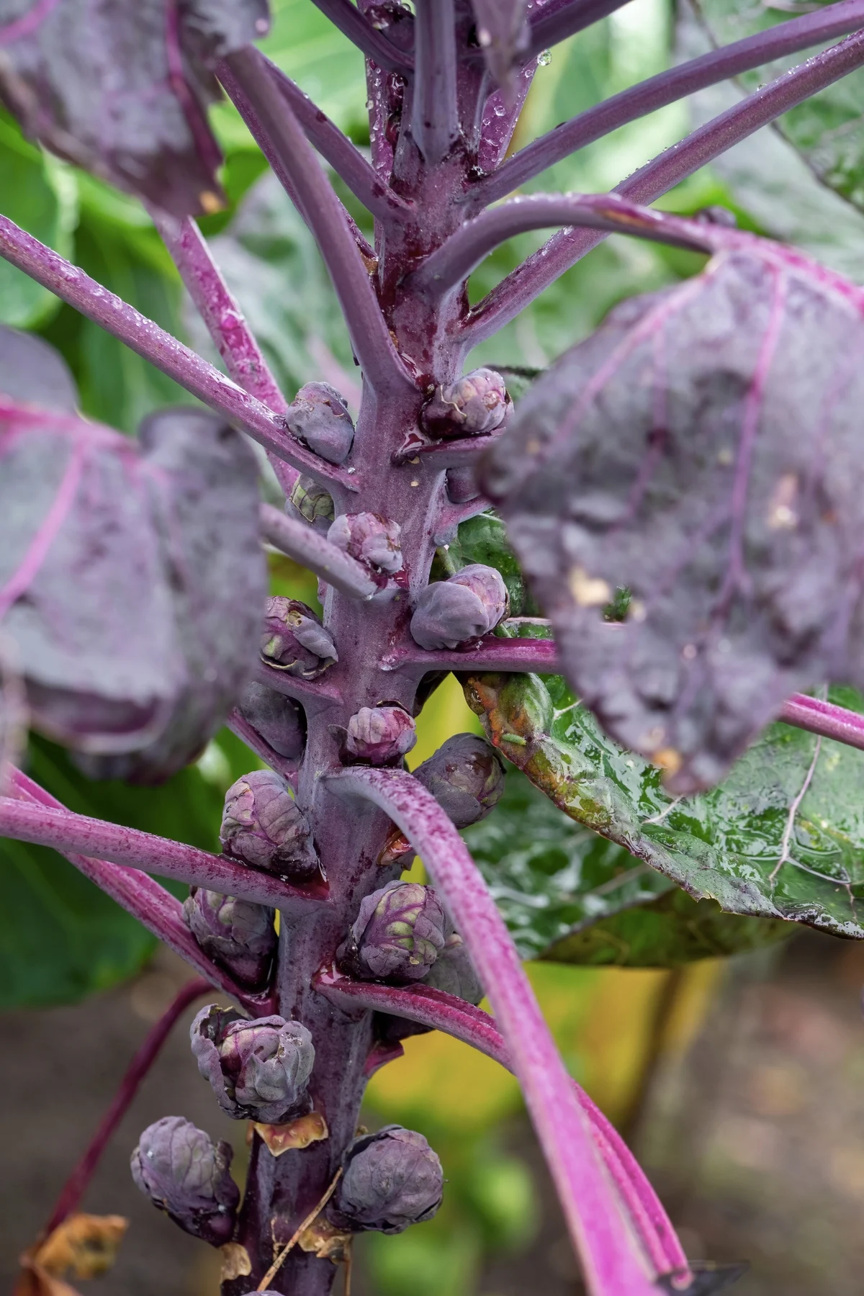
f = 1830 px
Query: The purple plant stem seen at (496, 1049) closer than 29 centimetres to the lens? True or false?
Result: False
